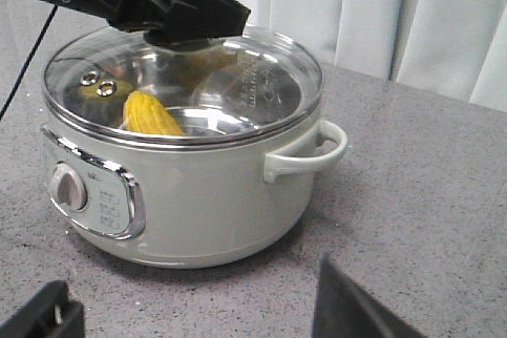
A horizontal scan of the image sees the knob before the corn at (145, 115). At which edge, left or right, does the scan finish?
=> Right
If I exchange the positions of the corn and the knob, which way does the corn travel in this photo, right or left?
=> Left
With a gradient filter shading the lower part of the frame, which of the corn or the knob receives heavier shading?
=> The knob
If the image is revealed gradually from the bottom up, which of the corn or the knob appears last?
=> The corn
